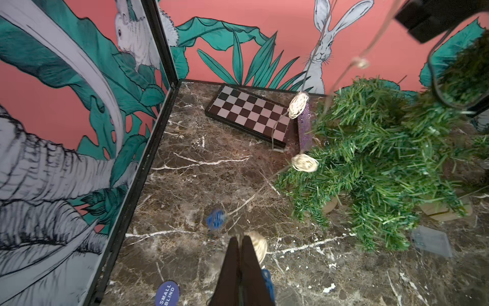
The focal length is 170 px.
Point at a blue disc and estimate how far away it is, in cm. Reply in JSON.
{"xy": [167, 296], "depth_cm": 34.8}
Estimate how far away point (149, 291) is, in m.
0.353
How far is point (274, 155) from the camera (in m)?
0.529
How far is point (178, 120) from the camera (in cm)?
57.2
